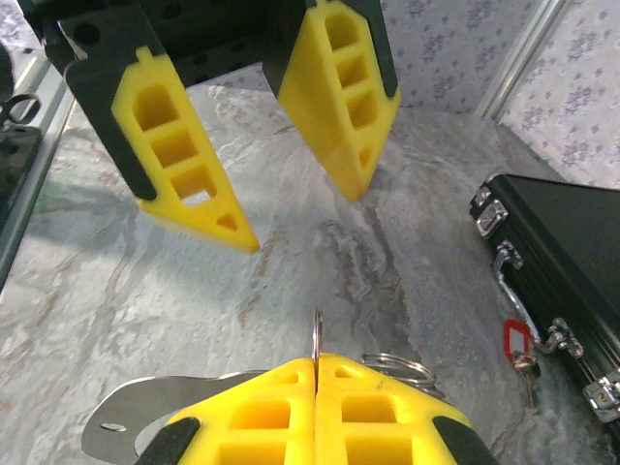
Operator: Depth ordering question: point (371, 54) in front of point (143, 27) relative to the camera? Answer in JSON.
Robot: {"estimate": false}
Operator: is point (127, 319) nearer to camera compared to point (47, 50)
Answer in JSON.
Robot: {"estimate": false}
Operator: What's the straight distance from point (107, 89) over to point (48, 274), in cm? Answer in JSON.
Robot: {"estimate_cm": 24.9}
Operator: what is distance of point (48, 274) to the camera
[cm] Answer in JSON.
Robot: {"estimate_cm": 28.6}
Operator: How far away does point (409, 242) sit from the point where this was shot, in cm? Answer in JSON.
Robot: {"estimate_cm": 41.1}
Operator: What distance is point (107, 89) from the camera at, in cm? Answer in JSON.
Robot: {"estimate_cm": 9.7}
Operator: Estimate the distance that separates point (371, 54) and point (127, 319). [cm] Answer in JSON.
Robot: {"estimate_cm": 24.8}
